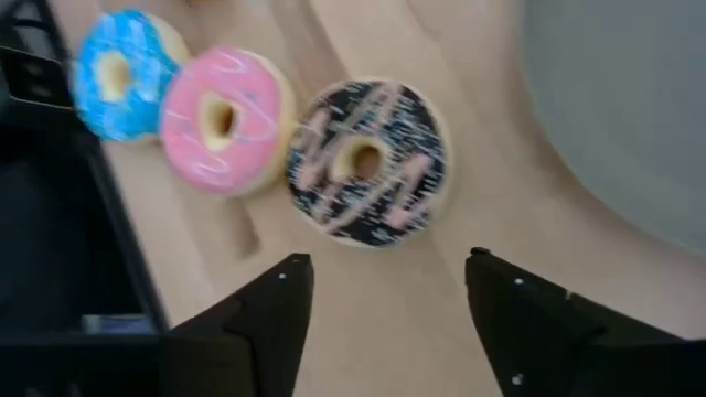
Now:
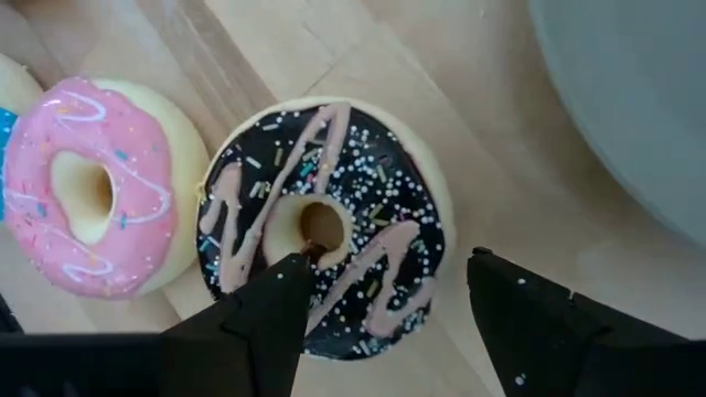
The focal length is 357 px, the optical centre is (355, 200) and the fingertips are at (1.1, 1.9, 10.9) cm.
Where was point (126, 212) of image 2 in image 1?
[244, 133]
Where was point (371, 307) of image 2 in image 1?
[392, 206]
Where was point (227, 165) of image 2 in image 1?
[319, 108]
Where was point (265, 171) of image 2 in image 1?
[341, 115]
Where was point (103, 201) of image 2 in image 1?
[223, 128]
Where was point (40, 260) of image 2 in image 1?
[179, 159]
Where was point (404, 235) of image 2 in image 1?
[422, 163]
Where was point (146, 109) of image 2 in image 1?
[269, 71]
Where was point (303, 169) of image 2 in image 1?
[367, 117]
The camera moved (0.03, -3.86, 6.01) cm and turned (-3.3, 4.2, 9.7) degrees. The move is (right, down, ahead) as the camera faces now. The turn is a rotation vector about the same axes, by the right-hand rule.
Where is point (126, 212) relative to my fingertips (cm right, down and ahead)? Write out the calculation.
In image 1: (244, 133)
Lens distortion: small
With the camera's turn undone = (244, 133) rotated by (3.3, -4.2, -9.7) degrees = (201, 132)
Parallax in y = 132 - 212 = -80 px
Pixels from centre = 132 - 200 = -68 px
Depth = (focal length * move down - pixels from centre * move ahead) / parallax = (357 * (-3.86) - (-68) * 6.01) / (-80) = (-1378.02 - (-408.68)) / (-80) = -969.34 / (-80) = 12.1 cm
Right of the camera = (x - centre x) * depth / focal length = (126 - 355) * 12.1 / 357 = -7.8 cm
Down from the camera = (y - centre y) * depth / focal length = (212 - 200) * 12.1 / 357 = 0.4 cm
From the fingertips = (right, down, depth) - fingertips = (-7.8, 0.4, 12.1) - (1.1, 1.9, 10.9) = (-8.9, -1.5, 1.2) cm
Between the fingers? no
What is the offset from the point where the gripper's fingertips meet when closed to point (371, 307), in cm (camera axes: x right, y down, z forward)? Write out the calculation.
In image 1: (392, 206)
Lens distortion: small
With the camera's turn undone = (392, 206) rotated by (3.3, -4.2, -9.7) degrees = (365, 181)
Parallax in y = 181 - 307 = -126 px
Pixels from centre = 181 - 200 = -19 px
Depth = (focal length * move down - pixels from centre * move ahead) / parallax = (357 * (-3.86) - (-19) * 6.01) / (-126) = (-1378.02 - (-114.19)) / (-126) = -1263.83 / (-126) = 10.0 cm
Right of the camera = (x - centre x) * depth / focal length = (371 - 355) * 10.0 / 357 = 0.4 cm
Down from the camera = (y - centre y) * depth / focal length = (307 - 200) * 10.0 / 357 = 3.0 cm
From the fingertips = (right, down, depth) - fingertips = (0.4, 3.0, 10.0) - (1.1, 1.9, 10.9) = (-0.7, 1.1, -0.9) cm
Between the fingers? yes
